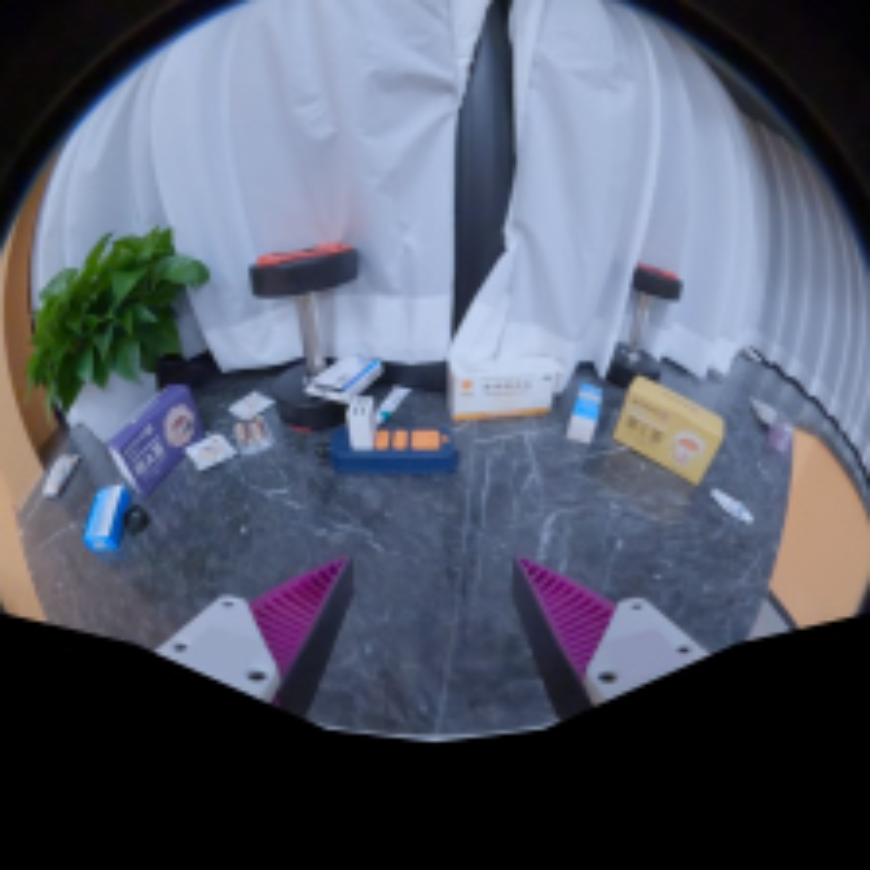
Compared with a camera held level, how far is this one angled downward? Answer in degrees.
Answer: 37°.
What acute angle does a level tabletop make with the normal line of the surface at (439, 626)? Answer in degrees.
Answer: 90°.
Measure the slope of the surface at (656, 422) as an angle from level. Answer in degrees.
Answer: 89°.
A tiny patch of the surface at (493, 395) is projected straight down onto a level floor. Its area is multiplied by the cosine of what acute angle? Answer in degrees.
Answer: 89°.
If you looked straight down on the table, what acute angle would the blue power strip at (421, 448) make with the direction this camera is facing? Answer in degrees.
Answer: 87°.
